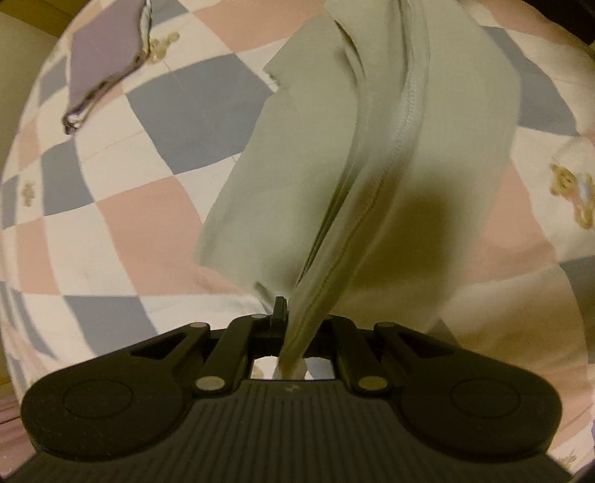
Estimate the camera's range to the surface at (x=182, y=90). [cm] Somewhere near 23.4 cm.
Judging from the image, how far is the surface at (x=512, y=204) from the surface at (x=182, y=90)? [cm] That's roughly 30.8 cm.
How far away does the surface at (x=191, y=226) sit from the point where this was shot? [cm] About 24.2 cm from the camera.
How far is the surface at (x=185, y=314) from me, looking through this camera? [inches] 9.6 in, roughly.
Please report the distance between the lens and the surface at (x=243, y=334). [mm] Depth: 91 mm.
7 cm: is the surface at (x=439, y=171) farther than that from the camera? Yes
